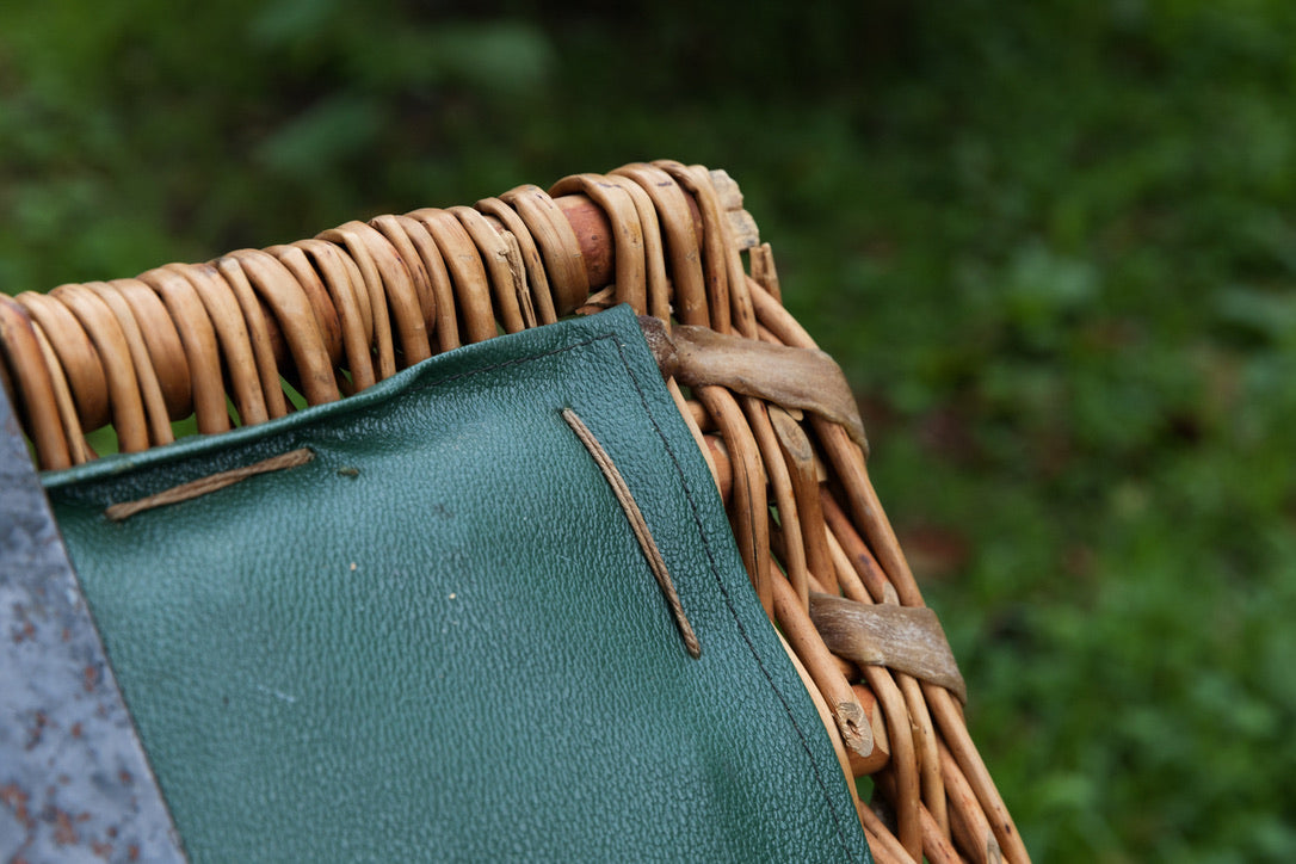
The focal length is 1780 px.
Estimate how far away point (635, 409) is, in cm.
28.3
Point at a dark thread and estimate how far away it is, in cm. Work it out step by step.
Pixel: (635, 528)
Edges: (568, 408), (699, 654)
Size in the image = √((699 - 568)² + (654 - 408)²) = 279 px
Actual size ≈ 4.3 cm
Depth = focal length × actual size / size in the image = 1780 × 4.3 / 279 = 27.4 cm
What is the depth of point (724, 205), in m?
0.312
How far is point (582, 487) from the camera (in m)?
0.273
